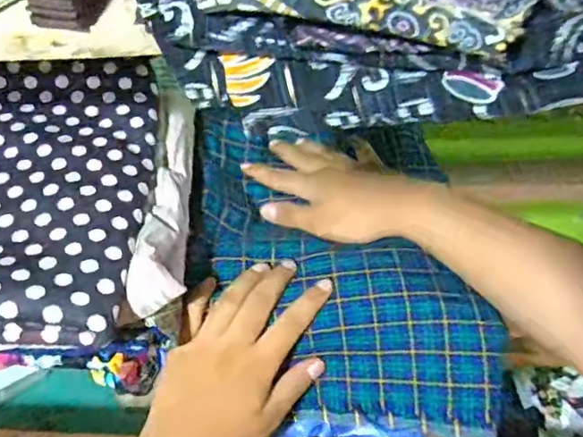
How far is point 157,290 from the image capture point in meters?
0.353

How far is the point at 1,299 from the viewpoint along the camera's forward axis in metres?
0.307

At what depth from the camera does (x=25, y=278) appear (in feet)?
1.047

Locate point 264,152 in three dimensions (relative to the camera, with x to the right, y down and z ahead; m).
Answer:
(-0.026, -0.059, 0.517)

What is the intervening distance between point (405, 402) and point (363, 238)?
11.6cm

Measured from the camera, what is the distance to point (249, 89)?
258 millimetres

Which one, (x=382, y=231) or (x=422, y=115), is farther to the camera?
(x=382, y=231)

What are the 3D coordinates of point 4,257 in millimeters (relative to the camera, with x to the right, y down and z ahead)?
(-172, 23, 332)

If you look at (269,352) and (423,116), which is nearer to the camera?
(423,116)

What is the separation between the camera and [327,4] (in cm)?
22.2

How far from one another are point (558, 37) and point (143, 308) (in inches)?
10.17

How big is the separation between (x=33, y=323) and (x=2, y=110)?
0.624ft

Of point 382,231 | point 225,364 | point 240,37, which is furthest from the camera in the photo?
point 382,231

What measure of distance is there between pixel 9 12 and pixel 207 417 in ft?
0.884

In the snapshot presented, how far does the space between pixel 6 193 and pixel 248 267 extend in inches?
6.89

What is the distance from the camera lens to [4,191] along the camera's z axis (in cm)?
37.1

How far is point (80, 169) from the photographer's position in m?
0.385

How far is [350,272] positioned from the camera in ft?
1.385

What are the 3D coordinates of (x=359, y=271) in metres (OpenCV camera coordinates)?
(0.046, 0.037, 0.421)

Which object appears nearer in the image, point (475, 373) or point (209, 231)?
point (475, 373)

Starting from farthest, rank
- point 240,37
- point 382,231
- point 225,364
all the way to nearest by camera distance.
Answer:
point 382,231
point 225,364
point 240,37

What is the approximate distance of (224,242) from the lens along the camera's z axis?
0.441m

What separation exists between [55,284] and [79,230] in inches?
1.72
